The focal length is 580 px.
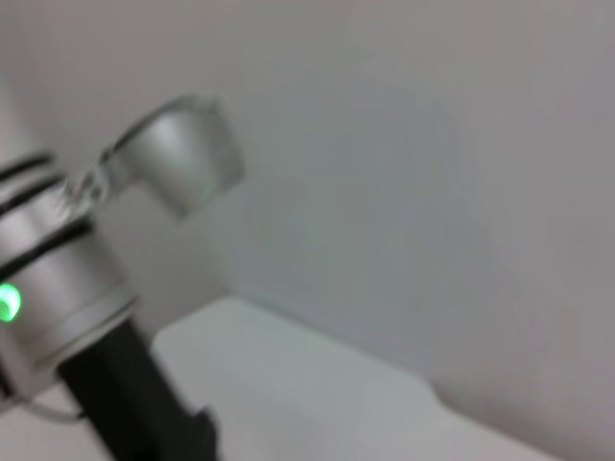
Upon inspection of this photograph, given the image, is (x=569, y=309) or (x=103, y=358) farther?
(x=569, y=309)

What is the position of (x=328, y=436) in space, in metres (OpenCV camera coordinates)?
(0.014, 0.199, 0.568)

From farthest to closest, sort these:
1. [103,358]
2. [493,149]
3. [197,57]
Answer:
1. [197,57]
2. [493,149]
3. [103,358]

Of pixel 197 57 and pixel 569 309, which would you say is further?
pixel 197 57

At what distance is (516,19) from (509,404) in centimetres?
33.2

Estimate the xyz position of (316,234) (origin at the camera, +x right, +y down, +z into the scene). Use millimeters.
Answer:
(3, 3, 650)

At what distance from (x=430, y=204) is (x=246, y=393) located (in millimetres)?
312

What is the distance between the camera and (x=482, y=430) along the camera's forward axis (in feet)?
1.76

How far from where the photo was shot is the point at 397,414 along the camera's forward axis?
0.58 meters

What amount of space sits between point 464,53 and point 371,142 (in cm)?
12.9

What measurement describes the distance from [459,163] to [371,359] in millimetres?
290

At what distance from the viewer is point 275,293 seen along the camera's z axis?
77.1cm

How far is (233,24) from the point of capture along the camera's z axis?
0.61 m

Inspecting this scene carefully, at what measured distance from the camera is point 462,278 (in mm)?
510

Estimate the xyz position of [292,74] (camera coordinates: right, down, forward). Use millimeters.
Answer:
(-21, -155, 574)

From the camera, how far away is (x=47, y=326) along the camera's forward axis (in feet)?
0.99

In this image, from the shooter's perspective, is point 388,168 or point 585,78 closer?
point 585,78

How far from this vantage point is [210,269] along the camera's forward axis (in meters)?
0.86

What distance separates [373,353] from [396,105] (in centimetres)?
29.8

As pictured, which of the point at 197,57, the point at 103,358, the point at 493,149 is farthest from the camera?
the point at 197,57

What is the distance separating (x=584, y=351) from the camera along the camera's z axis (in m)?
0.45

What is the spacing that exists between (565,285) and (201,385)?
0.43 meters

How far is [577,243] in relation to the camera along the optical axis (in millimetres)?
414
